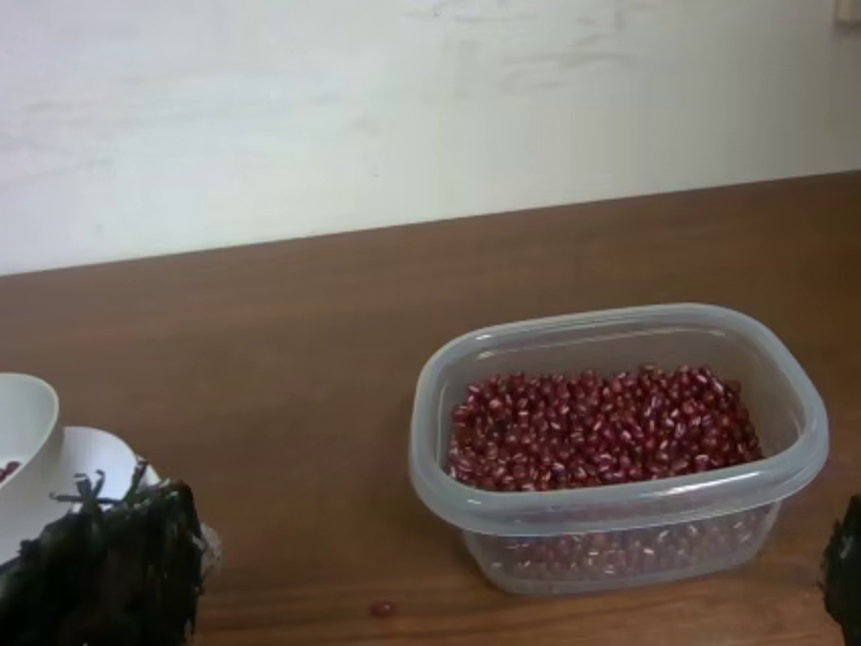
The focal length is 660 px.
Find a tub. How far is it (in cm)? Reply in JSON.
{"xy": [620, 437], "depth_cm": 29.6}
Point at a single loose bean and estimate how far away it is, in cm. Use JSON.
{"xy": [380, 612], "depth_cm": 27.5}
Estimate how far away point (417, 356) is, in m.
0.436
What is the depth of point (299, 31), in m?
0.540
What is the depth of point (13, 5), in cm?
51.5
